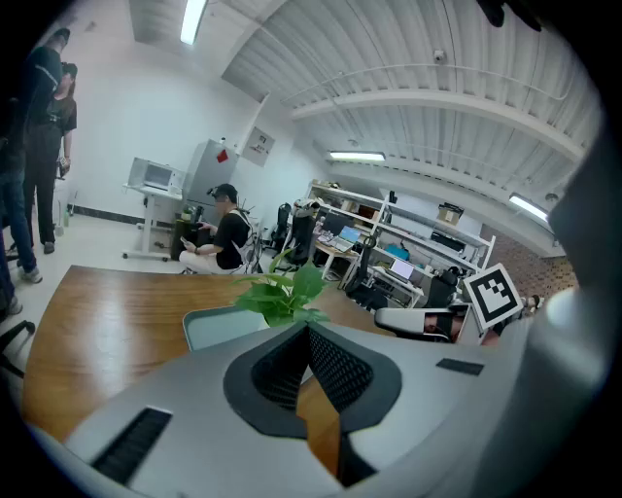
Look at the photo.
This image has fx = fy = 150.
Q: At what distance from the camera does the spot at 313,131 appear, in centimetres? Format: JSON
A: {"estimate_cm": 291.9}
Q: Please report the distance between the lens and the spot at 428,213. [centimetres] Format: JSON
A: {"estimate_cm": 293.0}
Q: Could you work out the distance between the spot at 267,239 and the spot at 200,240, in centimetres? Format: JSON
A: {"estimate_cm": 180.5}
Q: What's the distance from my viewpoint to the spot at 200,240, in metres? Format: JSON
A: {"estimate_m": 1.619}
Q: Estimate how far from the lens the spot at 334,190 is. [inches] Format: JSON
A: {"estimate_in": 128.8}
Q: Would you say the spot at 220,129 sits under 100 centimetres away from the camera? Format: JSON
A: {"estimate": false}
